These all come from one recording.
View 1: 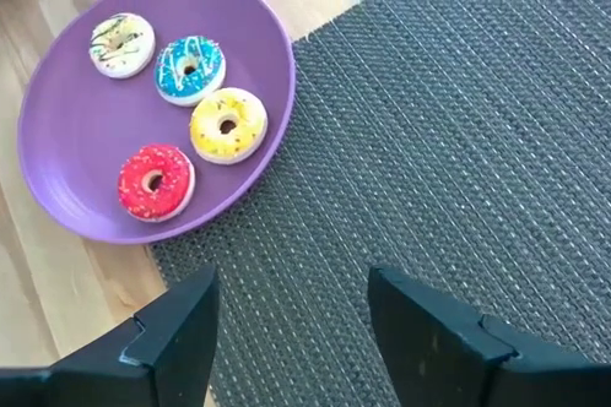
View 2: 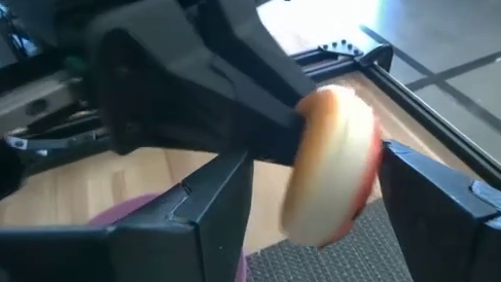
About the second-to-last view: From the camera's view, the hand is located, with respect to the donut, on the right.
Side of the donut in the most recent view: right.
